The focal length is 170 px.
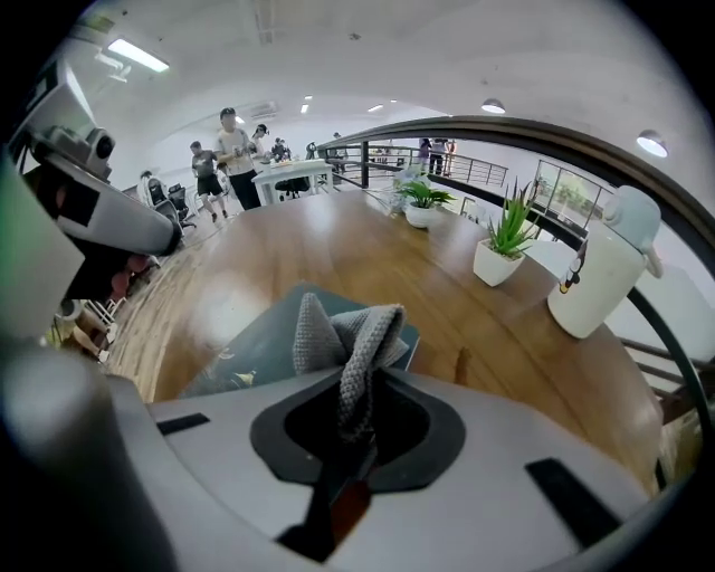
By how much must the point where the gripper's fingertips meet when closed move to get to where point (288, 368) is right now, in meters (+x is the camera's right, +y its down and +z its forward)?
(-0.047, 0.010, 0.006)

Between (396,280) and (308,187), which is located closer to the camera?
(396,280)

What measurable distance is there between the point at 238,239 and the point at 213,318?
231mm

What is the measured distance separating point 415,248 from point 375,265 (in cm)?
8.1

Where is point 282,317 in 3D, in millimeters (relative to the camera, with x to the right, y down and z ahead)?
(-75, 32, 149)

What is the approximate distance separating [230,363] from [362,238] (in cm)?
25.9

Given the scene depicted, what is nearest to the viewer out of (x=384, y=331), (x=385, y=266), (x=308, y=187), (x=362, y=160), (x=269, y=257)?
(x=384, y=331)

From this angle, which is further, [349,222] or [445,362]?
[349,222]

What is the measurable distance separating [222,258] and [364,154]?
1224mm

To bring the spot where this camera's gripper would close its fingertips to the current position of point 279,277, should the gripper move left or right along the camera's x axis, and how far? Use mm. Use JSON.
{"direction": "left", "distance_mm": 105}

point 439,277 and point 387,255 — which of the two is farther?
point 387,255

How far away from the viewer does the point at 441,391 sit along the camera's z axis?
0.219 ft

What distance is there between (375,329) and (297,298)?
106 mm

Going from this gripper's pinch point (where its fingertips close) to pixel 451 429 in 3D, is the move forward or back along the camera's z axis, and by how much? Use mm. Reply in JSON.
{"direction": "back", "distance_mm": 65}

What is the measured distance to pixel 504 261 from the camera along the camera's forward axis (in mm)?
164

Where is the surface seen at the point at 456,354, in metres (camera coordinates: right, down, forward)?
(0.084, 0.062, 0.132)

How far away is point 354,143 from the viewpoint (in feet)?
3.672

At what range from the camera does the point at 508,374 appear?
11.1 cm

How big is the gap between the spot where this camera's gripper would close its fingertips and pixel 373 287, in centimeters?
10.7

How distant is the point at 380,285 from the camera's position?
20.2 centimetres

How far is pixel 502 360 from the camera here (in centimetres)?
12.2

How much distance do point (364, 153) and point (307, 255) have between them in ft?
3.956

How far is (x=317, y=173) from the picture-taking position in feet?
4.836

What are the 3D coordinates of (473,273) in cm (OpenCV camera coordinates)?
(15.9, -1.6, 21.6)

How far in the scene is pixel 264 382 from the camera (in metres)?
0.103

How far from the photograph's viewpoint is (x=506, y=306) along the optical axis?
16.7 cm

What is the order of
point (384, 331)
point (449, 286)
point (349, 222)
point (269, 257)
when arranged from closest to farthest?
point (384, 331)
point (449, 286)
point (269, 257)
point (349, 222)
